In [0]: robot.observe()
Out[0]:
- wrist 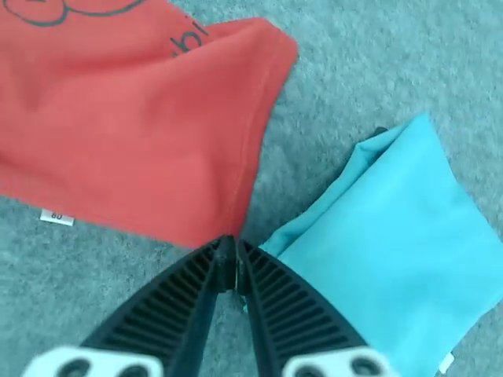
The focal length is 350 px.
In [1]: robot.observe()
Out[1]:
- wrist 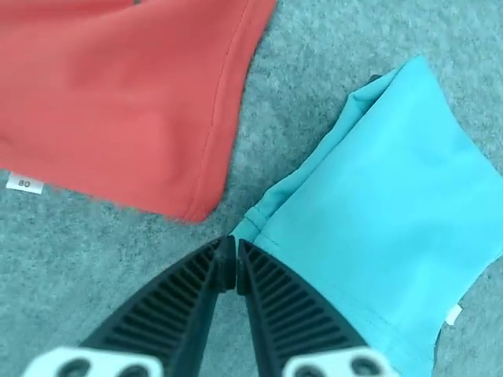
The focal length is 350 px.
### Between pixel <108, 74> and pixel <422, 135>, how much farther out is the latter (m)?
0.032

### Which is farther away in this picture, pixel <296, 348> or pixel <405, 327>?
pixel <405, 327>

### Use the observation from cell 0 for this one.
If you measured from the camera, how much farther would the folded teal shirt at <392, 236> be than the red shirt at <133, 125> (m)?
0.046

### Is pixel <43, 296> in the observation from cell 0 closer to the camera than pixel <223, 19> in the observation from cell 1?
yes

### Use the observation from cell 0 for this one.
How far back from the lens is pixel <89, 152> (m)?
0.172

